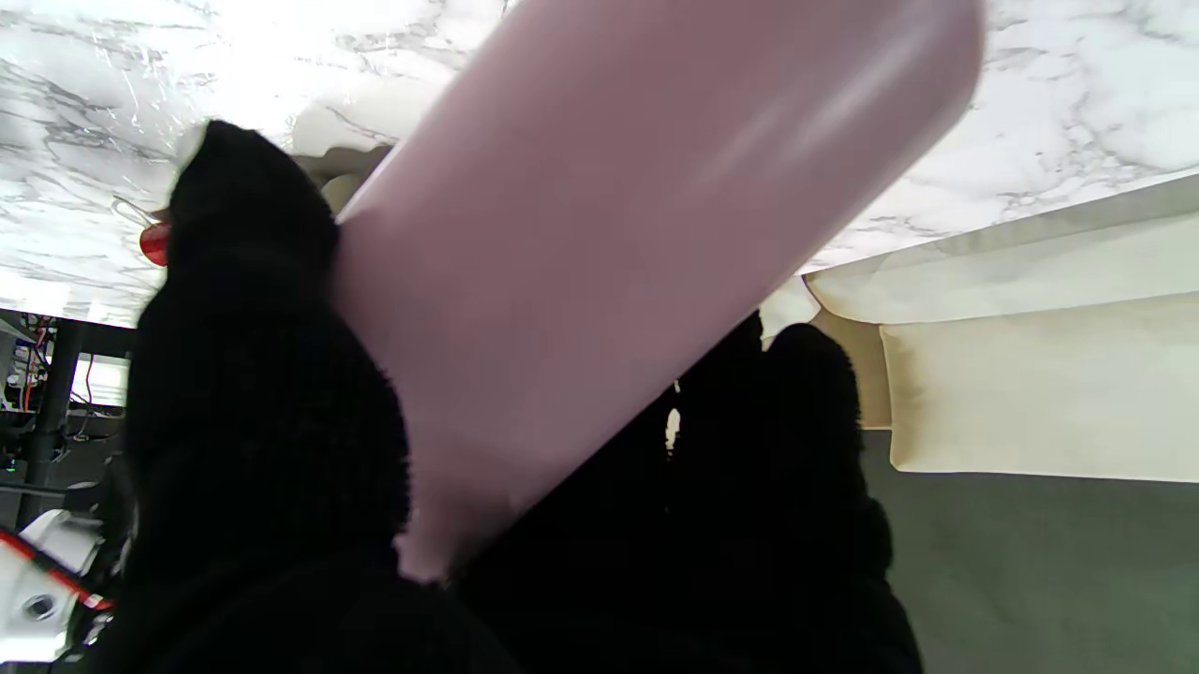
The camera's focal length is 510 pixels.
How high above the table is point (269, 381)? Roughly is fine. 16 cm
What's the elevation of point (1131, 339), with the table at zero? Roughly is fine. 5 cm
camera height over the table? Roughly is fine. 17 cm
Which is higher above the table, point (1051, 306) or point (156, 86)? point (1051, 306)
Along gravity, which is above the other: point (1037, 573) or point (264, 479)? point (1037, 573)
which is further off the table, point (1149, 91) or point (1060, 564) point (1060, 564)
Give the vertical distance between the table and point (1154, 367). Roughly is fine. 8 cm
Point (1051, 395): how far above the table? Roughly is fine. 9 cm
